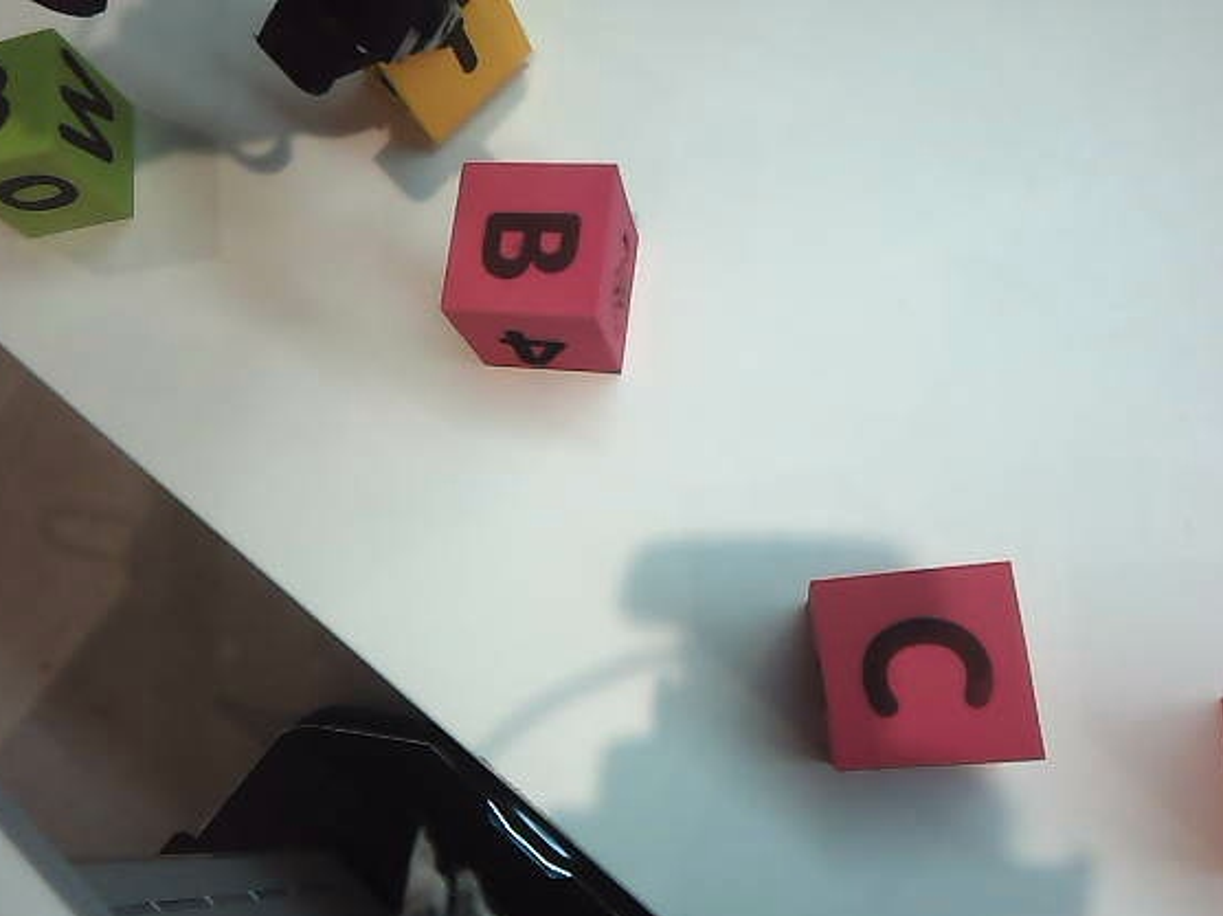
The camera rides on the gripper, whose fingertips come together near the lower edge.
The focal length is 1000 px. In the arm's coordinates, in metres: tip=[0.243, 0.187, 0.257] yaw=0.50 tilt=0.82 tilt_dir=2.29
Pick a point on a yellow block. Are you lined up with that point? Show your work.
Yellow block: pixel (462, 80)
Spot straight below the gripper: (680, 818)
Error right in the picture: about -0.073 m
Error up in the picture: about 0.256 m
Picture right, in the arm's axes = (cos(yaw), sin(yaw)) = (cos(0.50), sin(0.50)) = (0.878, 0.479)
Picture up, in the arm's axes = (-sin(yaw), cos(yaw)) = (-0.479, 0.878)
Move = error right * picture right + error up * picture up = -0.073 * (0.878, 0.479) + 0.256 * (-0.479, 0.878) = (-0.187, 0.190) m
Goal = tip + move = (0.243, 0.187) + (-0.187, 0.190) = (0.056, 0.377) m
Distance to move = sqrt((-0.187)^2 + 0.190^2) = 0.267 m
Lined up (within 0.02 m)? 0.267 >= 0.02, so no
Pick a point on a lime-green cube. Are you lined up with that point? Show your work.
Lime-green cube: pixel (36, 132)
Spot straight below the gripper: (680, 818)
Error right in the picture: about -0.225 m
Error up in the picture: about 0.233 m
Picture right, in the arm's axes = (cos(yaw), sin(yaw)) = (cos(0.50), sin(0.50)) = (0.878, 0.479)
Picture up, in the arm's axes = (-sin(yaw), cos(yaw)) = (-0.479, 0.878)
Move = error right * picture right + error up * picture up = -0.225 * (0.878, 0.479) + 0.233 * (-0.479, 0.878) = (-0.309, 0.097) m
Goal = tip + move = (0.243, 0.187) + (-0.309, 0.097) = (-0.066, 0.284) m
Distance to move = sqrt((-0.309)^2 + 0.097^2) = 0.324 m
Lined up (within 0.02 m)? 0.324 >= 0.02, so no
